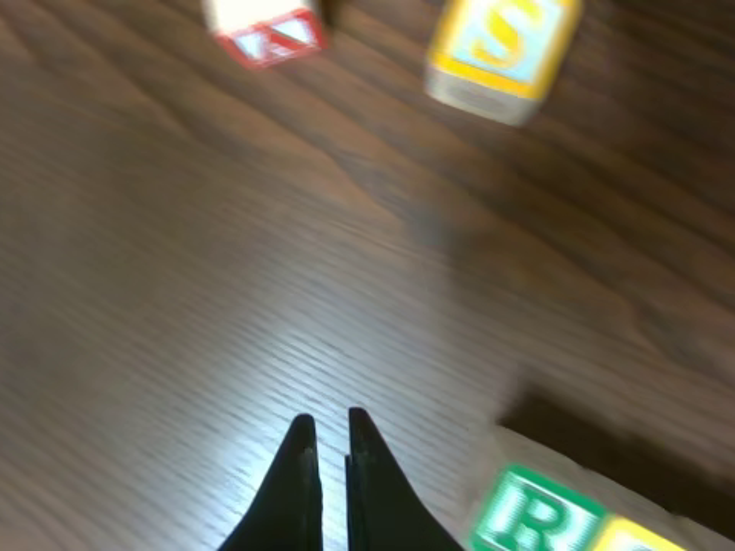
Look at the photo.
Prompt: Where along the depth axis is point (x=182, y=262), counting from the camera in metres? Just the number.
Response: 0.183

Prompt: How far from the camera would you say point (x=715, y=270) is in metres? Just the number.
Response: 0.164

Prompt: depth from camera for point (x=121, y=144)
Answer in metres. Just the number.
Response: 0.183

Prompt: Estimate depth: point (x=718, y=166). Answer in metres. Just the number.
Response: 0.163

